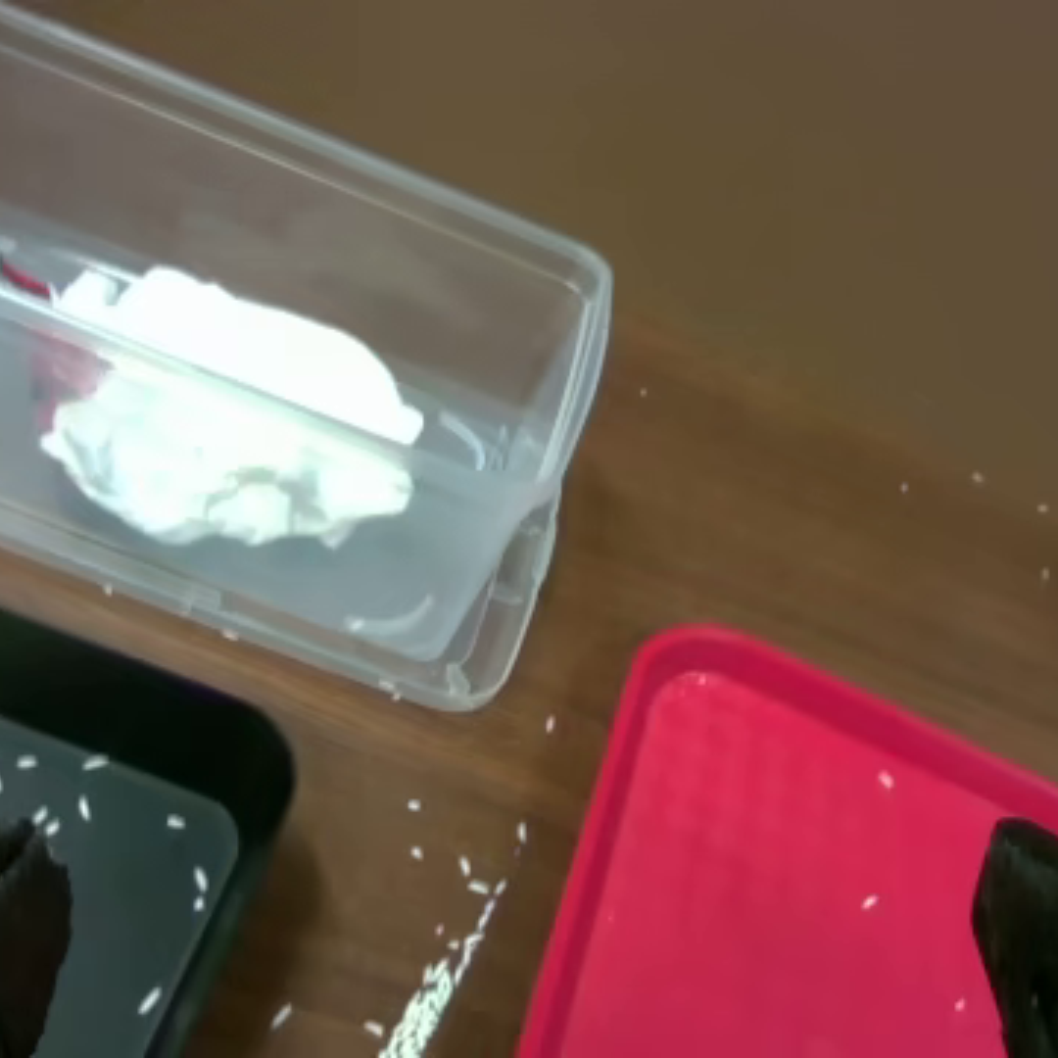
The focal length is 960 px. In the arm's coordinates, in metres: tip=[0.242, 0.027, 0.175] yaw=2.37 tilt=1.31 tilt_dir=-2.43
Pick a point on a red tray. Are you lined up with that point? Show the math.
Red tray: at (765, 909)
Spot straight below the gripper: below the picture
Gap right in the picture: about 0.156 m
Gap up in the picture: about 0.110 m
Picture right, in the arm's axes = (cos(yaw), sin(yaw)) = (cos(2.37), sin(2.37)) = (-0.717, 0.697)
Picture up, in the arm's axes = (-sin(yaw), cos(yaw)) = (-0.697, -0.717)
Move = gap right * picture right + gap up * picture up = 0.156 * (-0.717, 0.697) + 0.110 * (-0.697, -0.717) = (-0.189, 0.030) m
Goal = tip + move = (0.242, 0.027) + (-0.189, 0.030) = (0.053, 0.057) m
Length of the move = sqrt((-0.189)^2 + 0.030^2) = 0.191 m
Lined up (within 0.02 m)? 0.191 >= 0.02, so no
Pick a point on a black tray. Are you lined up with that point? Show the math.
Black tray: at (86, 700)
Spot straight below the gripper: below the picture
Gap right in the picture: about -0.075 m
Gap up in the picture: about 0.125 m
Picture right, in the arm's axes = (cos(yaw), sin(yaw)) = (cos(2.37), sin(2.37)) = (-0.717, 0.697)
Picture up, in the arm's axes = (-sin(yaw), cos(yaw)) = (-0.697, -0.717)
Move = gap right * picture right + gap up * picture up = -0.075 * (-0.717, 0.697) + 0.125 * (-0.697, -0.717) = (-0.033, -0.142) m
Goal = tip + move = (0.242, 0.027) + (-0.033, -0.142) = (0.209, -0.115) m
Length of the move = sqrt((-0.033)^2 + (-0.142)^2) = 0.146 m
Lined up (within 0.02 m)? 0.146 >= 0.02, so no
